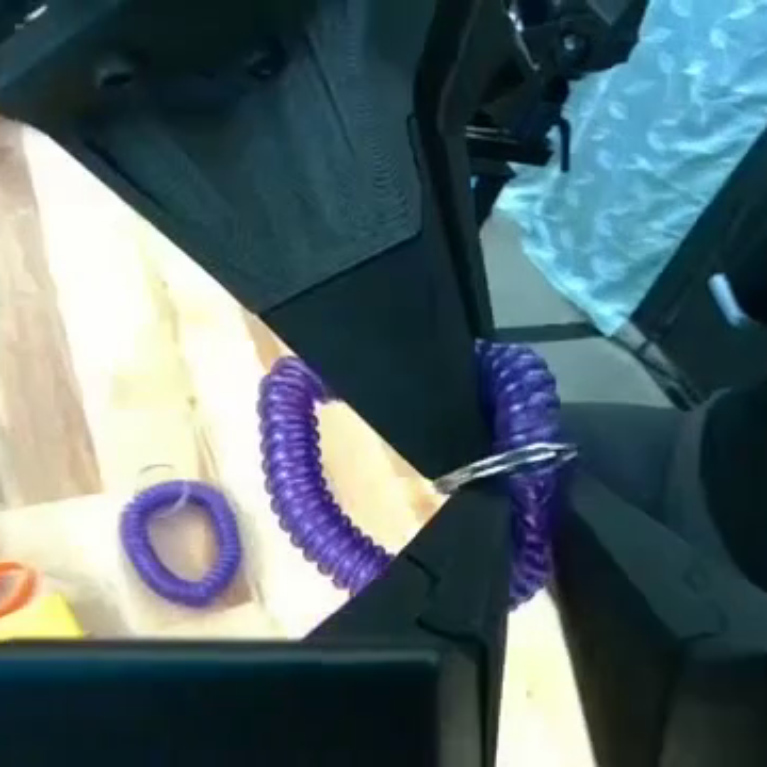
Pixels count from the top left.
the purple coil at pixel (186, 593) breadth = 5.4 centimeters
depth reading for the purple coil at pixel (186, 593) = 26.7 centimeters
